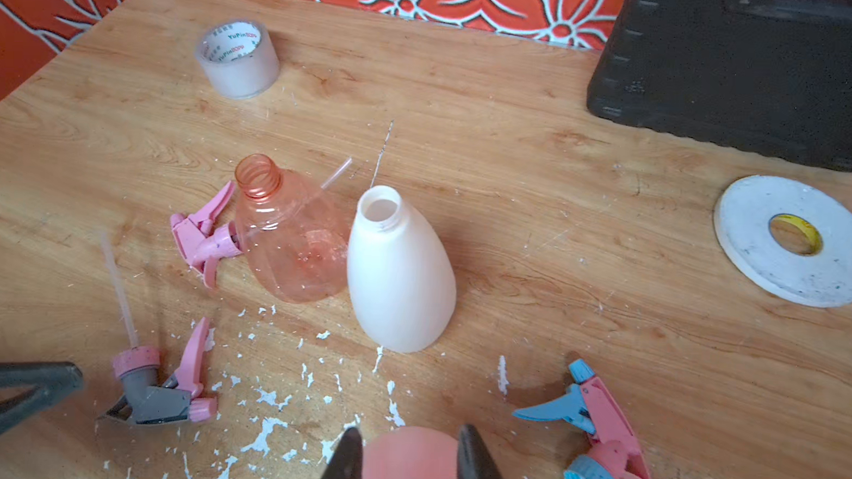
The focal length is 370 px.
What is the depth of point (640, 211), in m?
0.362
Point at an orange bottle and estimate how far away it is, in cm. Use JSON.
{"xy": [294, 231], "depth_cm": 26.6}
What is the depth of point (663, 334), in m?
0.305
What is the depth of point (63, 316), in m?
0.343
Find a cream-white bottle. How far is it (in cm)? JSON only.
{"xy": [399, 269], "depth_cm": 21.8}
